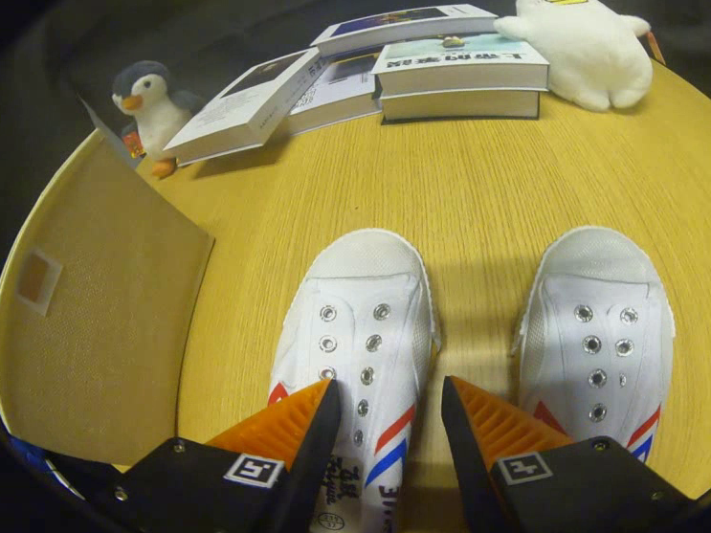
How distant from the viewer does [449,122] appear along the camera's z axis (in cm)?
27.1

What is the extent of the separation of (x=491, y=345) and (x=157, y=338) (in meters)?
0.252

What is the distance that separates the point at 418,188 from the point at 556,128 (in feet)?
0.512

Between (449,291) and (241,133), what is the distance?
0.887ft

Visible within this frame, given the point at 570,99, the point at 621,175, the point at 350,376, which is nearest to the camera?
the point at 350,376

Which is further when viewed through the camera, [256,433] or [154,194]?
[154,194]

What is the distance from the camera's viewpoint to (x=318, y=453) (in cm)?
9.4

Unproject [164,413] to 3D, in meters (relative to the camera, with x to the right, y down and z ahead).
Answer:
(-0.166, 0.140, 0.200)

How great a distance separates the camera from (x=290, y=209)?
0.286 m

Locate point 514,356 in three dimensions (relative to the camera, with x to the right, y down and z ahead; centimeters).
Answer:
(9.0, 6.0, 15.8)

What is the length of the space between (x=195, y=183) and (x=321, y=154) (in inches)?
8.25

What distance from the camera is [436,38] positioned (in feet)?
0.879

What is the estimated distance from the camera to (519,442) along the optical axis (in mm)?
77

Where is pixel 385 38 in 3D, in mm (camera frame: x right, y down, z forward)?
(25, -318, 284)

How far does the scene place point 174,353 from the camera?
0.767 ft

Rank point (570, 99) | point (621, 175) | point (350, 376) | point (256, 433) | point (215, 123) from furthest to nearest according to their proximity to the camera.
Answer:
point (215, 123)
point (570, 99)
point (621, 175)
point (350, 376)
point (256, 433)

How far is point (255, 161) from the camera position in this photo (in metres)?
0.354

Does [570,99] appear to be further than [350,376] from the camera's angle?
Yes

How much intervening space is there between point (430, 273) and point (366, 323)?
0.071m

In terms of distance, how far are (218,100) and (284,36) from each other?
332 mm

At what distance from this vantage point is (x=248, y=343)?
0.230 meters

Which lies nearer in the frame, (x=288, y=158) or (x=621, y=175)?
(x=621, y=175)

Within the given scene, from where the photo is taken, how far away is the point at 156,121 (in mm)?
363
